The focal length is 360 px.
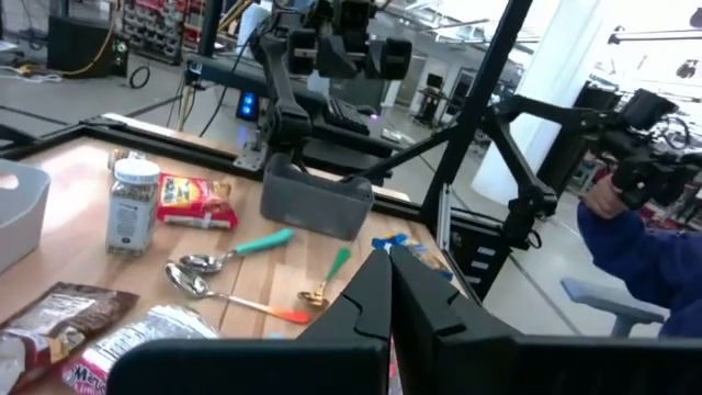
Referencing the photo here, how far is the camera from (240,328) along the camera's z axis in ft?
1.230

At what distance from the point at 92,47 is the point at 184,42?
1341 mm

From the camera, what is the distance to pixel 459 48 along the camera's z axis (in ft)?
13.544

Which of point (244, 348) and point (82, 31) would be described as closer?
point (244, 348)

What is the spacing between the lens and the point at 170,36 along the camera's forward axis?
4850mm

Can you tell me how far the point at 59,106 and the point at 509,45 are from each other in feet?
11.932

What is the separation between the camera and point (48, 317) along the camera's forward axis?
30.3 cm

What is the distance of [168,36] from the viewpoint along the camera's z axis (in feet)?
15.887

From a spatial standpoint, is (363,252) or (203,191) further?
(363,252)

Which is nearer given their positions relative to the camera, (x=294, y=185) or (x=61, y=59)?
(x=294, y=185)

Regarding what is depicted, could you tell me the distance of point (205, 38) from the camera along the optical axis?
1.136 m

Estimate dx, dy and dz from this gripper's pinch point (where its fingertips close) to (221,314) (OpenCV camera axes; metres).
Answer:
(-0.155, 0.104, 0.274)

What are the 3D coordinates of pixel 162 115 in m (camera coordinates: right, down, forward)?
(-1.949, -0.868, 3.596)

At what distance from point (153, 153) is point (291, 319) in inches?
19.44

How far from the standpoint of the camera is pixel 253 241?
51.0 centimetres

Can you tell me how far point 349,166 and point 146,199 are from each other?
779 millimetres

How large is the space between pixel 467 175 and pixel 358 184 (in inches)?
161.88

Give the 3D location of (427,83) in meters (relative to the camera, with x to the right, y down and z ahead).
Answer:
(0.895, -1.433, 4.345)

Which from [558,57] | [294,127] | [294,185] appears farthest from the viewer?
[558,57]

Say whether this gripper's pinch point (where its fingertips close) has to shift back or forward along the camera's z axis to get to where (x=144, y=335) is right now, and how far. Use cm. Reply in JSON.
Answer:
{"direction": "forward", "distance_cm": 16.3}

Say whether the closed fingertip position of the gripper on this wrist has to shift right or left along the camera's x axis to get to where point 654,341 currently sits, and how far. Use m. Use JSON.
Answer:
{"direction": "right", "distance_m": 0.020}

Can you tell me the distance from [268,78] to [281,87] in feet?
0.167

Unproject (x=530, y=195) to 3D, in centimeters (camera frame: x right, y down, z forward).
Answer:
(40.9, -1.2, 82.2)

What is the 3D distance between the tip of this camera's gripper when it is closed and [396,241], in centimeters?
42.1

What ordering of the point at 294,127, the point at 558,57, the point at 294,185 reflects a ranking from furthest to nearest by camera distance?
the point at 558,57 > the point at 294,127 > the point at 294,185

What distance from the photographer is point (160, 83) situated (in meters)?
4.776

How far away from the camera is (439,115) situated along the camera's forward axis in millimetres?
4255
